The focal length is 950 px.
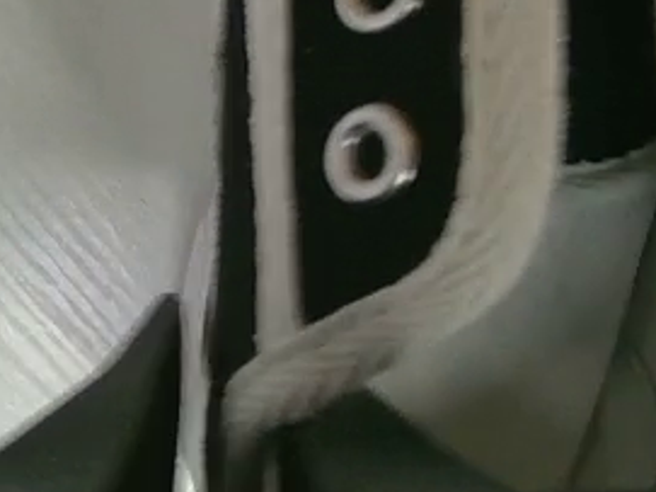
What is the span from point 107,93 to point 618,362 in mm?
92

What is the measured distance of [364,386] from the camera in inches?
4.03

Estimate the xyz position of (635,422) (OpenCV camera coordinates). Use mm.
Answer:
(45, 26, 146)

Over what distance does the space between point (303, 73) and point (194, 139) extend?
6.3 centimetres

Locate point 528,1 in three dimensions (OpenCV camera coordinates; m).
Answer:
(0.021, -0.026, 0.102)

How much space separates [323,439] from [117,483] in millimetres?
21

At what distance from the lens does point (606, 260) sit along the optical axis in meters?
0.139

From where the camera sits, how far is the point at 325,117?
0.350 ft

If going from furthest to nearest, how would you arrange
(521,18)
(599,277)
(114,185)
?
(114,185), (599,277), (521,18)

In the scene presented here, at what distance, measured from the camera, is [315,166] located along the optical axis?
107 mm

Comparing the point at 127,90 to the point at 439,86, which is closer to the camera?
the point at 439,86

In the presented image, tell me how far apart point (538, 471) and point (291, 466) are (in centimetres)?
5.6

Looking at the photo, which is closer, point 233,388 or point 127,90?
point 233,388

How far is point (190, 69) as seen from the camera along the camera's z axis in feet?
0.526

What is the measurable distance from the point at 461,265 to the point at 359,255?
11 millimetres

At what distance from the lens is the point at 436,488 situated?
76 mm

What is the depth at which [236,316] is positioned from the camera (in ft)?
0.373

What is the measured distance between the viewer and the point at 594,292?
141 mm

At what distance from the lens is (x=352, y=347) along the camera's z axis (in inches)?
4.17

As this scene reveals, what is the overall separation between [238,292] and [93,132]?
6.1cm

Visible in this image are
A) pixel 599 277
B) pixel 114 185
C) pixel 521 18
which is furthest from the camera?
pixel 114 185

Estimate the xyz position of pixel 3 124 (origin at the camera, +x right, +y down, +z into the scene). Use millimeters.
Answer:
(-55, -21, 155)

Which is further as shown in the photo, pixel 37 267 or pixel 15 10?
pixel 37 267
